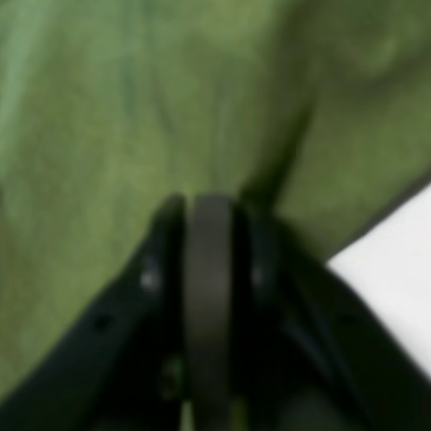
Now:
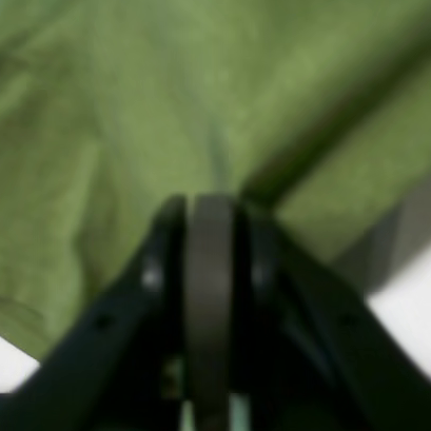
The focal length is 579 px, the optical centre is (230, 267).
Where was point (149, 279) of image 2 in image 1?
on the gripper
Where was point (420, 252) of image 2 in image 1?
out of view
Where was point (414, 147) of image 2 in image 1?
moved
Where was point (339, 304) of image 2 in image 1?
on the gripper
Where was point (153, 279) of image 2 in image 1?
on the gripper
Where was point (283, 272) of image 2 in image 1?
on the gripper
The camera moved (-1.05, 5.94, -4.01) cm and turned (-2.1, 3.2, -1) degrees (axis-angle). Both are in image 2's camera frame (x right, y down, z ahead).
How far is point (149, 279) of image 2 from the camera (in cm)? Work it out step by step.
Match in image 1: it moves with the camera, so can't triangulate
Estimated depth ~ 9.2 cm
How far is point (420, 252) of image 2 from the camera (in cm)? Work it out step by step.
Match in image 1: out of view, so can't triangulate
Estimated depth ~ 14.3 cm
